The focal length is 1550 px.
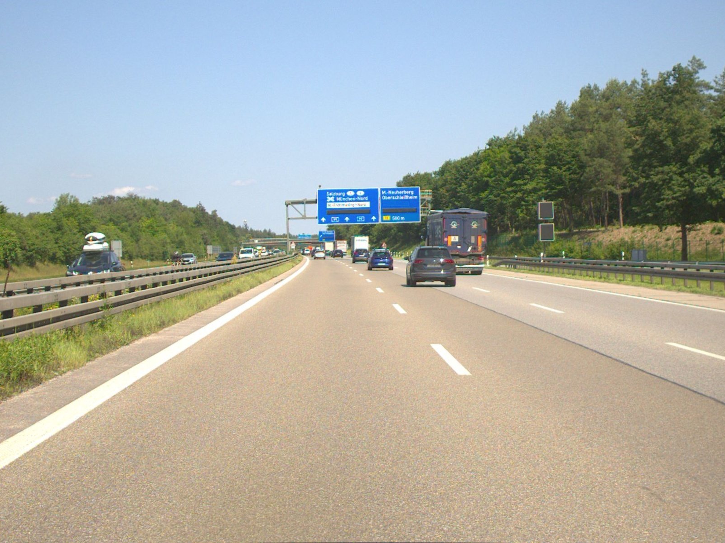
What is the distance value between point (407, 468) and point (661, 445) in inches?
91.3

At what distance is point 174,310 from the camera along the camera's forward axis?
3011cm

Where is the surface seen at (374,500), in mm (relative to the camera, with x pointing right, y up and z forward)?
(75, -1349, 9217)

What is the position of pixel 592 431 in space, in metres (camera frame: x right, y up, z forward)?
(1.88, -1.30, 12.68)

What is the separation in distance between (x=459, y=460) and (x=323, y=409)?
357 cm

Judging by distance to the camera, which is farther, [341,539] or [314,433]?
[314,433]

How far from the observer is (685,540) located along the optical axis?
7.96 meters

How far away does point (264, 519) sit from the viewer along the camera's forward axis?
28.0ft

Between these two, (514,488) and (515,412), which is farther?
(515,412)

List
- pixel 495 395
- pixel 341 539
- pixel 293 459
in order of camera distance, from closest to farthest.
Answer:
1. pixel 341 539
2. pixel 293 459
3. pixel 495 395

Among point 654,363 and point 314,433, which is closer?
point 314,433

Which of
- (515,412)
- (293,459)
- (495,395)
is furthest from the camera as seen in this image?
(495,395)

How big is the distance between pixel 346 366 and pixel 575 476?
915cm

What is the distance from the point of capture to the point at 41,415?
1379cm

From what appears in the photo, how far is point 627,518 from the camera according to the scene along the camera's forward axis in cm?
865

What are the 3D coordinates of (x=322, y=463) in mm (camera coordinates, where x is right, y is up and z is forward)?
(-278, -1322, 10769)

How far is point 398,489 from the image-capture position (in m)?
9.64

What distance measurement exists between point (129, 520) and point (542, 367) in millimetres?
11377

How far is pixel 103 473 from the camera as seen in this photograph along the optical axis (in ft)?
33.4

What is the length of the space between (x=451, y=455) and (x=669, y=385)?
6.22 metres

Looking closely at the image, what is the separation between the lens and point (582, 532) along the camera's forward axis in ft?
27.1

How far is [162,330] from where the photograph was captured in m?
26.8

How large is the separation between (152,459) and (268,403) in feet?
13.1
